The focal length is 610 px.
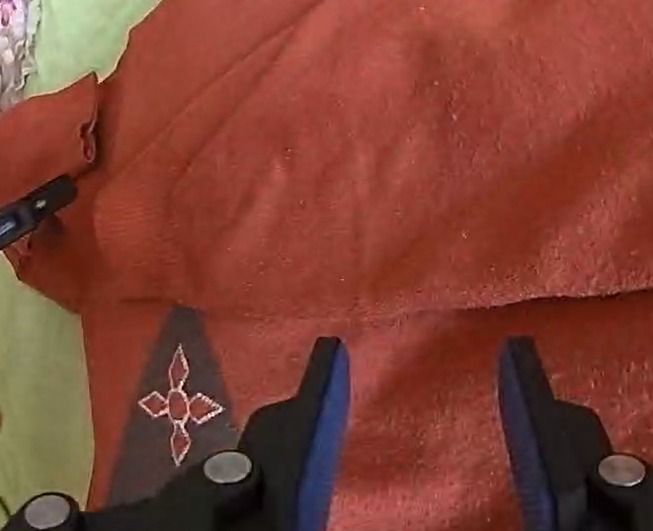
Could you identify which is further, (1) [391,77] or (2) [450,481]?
(1) [391,77]

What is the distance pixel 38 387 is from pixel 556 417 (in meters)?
0.45

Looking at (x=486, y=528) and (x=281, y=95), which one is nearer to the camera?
(x=486, y=528)

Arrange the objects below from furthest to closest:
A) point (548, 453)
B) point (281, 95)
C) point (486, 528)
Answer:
point (281, 95) > point (486, 528) > point (548, 453)

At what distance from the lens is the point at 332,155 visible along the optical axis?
0.717ft

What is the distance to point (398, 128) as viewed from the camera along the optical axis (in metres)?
0.20

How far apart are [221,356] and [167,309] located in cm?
4.8

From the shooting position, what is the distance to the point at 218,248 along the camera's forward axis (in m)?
0.25

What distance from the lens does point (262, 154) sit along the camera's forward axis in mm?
245

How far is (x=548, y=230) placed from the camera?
154 millimetres

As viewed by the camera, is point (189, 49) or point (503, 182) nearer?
point (503, 182)

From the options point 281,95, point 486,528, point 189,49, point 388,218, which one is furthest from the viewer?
point 189,49

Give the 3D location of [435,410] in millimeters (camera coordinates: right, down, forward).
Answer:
(32, 45, 182)

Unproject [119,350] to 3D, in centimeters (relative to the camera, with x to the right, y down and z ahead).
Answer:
(-11.0, 4.6, 30.8)

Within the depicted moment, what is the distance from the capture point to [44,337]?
44.0 cm

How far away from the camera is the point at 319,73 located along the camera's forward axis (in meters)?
0.23

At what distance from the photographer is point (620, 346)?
0.457 feet

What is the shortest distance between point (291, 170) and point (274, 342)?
0.07 meters

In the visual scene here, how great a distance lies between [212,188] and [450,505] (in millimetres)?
164

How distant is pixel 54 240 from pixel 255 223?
8.36 inches

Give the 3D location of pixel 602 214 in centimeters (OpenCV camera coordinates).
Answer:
(6.9, -1.2, 14.2)

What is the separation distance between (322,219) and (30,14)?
53.1 cm

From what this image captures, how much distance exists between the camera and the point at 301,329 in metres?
0.23
